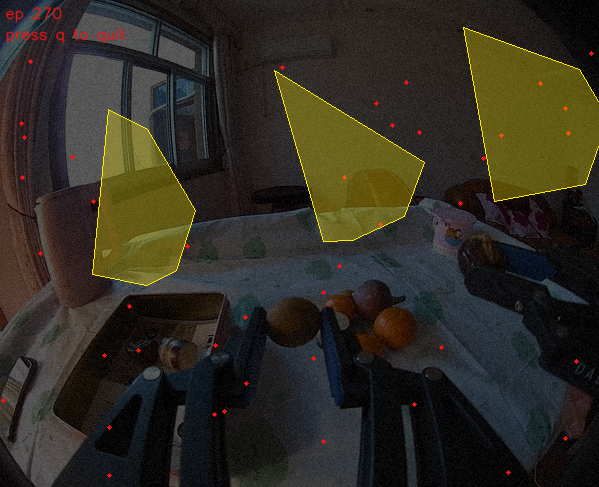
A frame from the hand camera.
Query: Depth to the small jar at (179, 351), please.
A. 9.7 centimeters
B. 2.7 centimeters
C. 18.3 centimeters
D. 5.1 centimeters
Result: C
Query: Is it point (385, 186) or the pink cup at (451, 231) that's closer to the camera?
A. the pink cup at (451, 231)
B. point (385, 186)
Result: A
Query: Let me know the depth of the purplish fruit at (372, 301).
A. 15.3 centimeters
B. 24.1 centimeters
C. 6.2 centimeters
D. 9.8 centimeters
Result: B
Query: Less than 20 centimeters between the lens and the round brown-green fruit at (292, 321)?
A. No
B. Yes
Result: B
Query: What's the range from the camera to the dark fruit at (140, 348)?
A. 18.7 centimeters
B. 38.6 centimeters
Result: A
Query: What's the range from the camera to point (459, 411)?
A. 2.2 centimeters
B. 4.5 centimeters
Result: B
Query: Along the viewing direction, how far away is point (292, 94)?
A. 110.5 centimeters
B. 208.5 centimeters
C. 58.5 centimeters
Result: B
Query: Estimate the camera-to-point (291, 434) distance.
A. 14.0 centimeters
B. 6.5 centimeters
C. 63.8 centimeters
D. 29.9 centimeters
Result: A
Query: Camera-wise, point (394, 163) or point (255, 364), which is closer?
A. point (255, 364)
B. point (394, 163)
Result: A
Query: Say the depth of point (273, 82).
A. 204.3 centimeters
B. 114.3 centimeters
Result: A
